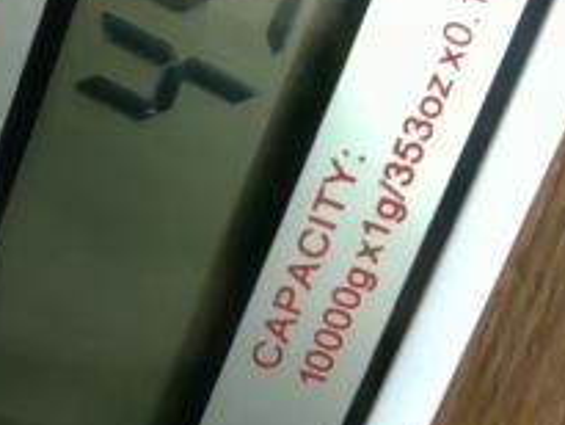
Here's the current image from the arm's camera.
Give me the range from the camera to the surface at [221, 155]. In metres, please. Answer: It's about 0.077 metres away.
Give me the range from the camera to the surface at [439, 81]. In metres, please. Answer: It's about 0.079 metres away.
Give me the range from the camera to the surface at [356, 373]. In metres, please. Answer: It's about 0.080 metres away.
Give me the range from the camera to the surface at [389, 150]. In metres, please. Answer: It's about 0.079 metres away.
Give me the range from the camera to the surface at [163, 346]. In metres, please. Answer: It's about 0.077 metres away.
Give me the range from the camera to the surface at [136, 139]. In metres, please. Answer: It's about 0.076 metres away.
